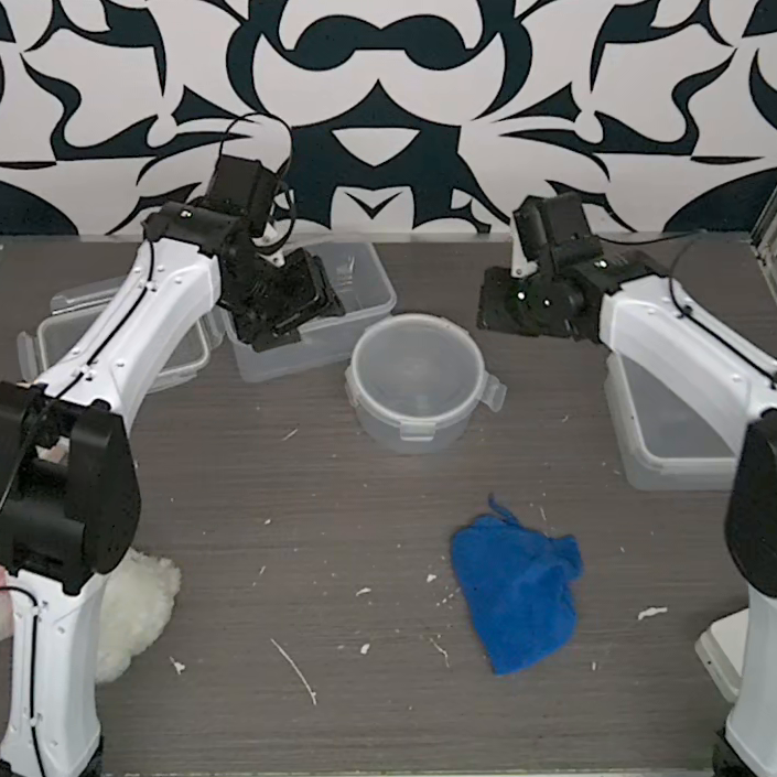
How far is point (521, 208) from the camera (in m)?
0.780
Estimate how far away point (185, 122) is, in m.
1.118
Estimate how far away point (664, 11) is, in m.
1.008
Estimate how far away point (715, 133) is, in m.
1.135
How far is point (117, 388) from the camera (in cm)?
56.2
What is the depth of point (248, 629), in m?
0.870
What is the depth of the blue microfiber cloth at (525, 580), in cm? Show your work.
Opposite edges: (501, 507), (549, 654)
True size ≈ 16.3 cm
Size in the image = √((549 - 501)² + (654 - 507)²) = 155 px
Focal length ≈ 840 px
Depth = focal length × true size / size in the image = 840 × 16.3 / 155 = 88.3 cm
